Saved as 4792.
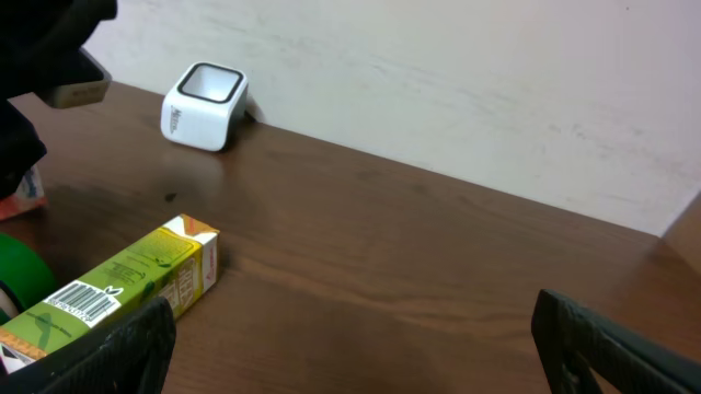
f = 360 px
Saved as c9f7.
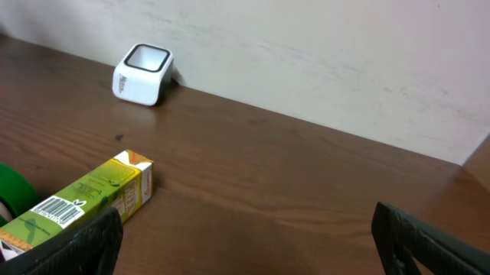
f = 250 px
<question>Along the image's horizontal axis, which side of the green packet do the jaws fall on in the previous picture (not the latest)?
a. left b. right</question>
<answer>b. right</answer>
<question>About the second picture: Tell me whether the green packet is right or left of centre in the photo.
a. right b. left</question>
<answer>b. left</answer>
